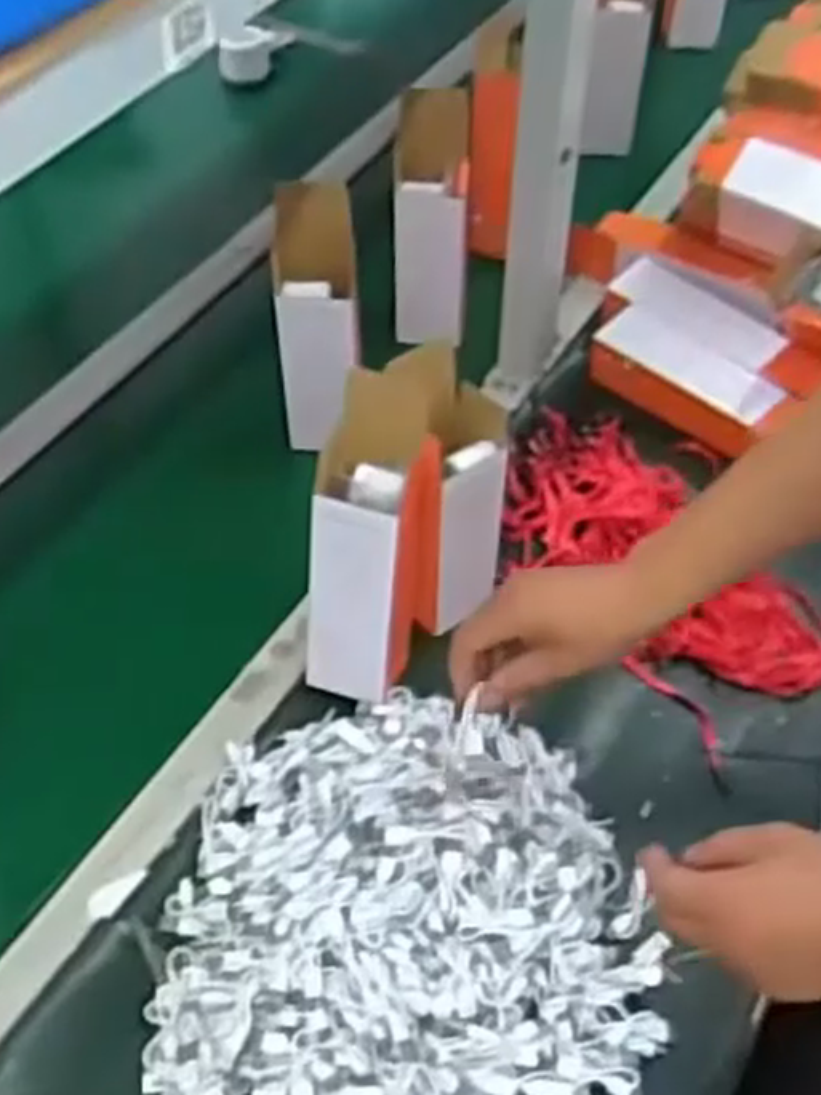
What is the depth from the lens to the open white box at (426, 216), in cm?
114.7
